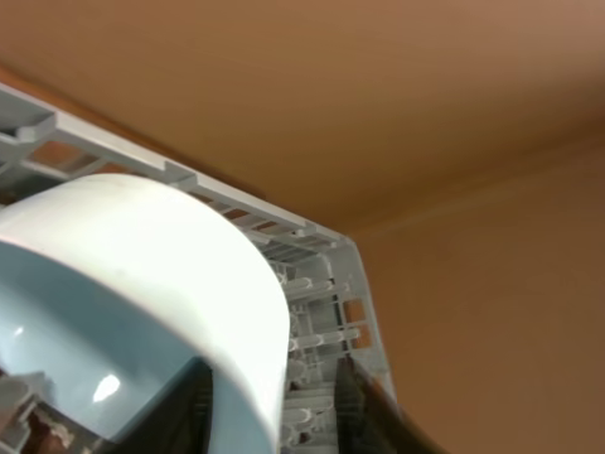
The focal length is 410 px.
Q1. Is the bowl located at (125, 290) leftward or rightward of the gripper?
A1. left

Q2. How far does the bowl located at (125, 290) lie from the point of view of this shot in cm?
A2. 9.0 cm

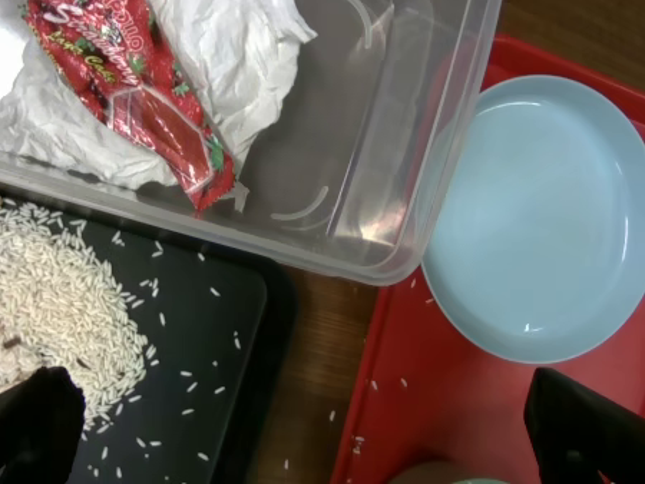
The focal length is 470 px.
Q3. Is the bin located at (403, 126) leftward or rightward of the gripper?
A3. right

Q4. How far does the red wrapper located at (132, 75) lie from the point of view of this shot in cm?
A4. 22.3 cm

